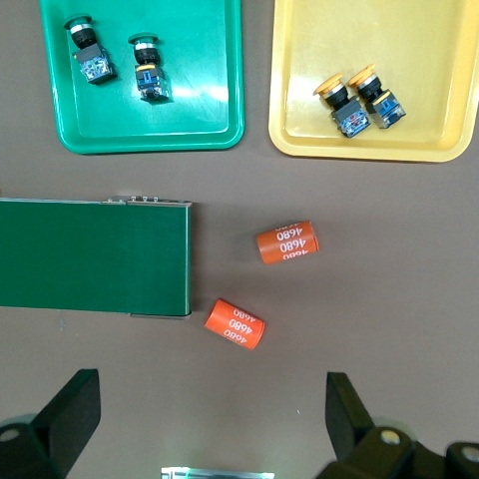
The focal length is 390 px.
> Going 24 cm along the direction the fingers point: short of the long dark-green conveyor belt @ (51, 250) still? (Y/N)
Y
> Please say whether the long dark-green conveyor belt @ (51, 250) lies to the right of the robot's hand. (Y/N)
N
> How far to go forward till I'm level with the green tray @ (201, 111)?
39.1 cm
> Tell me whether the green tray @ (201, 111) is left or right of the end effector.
Left
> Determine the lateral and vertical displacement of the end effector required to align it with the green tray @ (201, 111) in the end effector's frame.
Left 4.2 cm, up 19.4 cm
